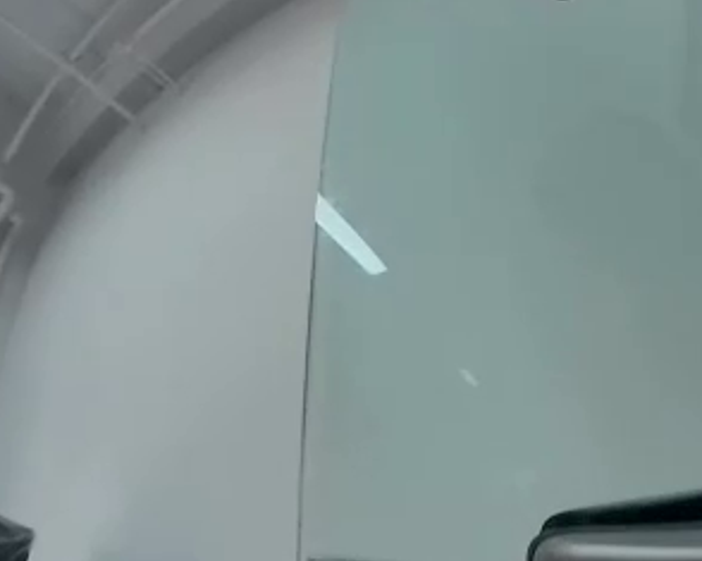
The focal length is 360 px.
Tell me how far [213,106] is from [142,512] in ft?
5.19

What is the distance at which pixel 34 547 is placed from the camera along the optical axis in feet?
2.65

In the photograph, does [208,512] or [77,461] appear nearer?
[208,512]

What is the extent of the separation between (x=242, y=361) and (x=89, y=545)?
2.389ft

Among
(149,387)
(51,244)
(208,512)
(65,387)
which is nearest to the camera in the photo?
(208,512)

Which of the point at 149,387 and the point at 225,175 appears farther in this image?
the point at 225,175

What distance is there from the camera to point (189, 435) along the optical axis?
2.223ft

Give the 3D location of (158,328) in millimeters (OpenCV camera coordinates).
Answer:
(-522, 105, 924)

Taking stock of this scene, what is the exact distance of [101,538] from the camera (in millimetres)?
667

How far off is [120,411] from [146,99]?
2353mm

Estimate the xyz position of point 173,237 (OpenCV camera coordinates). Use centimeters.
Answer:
(-55.4, -15.8, 112.4)

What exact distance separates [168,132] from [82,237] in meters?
0.67

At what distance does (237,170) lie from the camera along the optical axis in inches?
44.18

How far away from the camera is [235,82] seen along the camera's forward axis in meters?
1.61

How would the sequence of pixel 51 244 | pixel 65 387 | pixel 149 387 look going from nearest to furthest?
1. pixel 149 387
2. pixel 65 387
3. pixel 51 244

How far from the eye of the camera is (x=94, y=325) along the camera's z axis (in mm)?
1157

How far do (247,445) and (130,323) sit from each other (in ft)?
2.19

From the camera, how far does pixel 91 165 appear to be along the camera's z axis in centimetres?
236.0

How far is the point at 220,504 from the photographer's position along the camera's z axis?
557 mm

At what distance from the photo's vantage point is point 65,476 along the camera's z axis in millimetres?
863

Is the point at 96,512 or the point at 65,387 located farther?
the point at 65,387

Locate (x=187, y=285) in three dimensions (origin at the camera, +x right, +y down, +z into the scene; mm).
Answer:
(-435, -4, 945)

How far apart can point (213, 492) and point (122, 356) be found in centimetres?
59.0
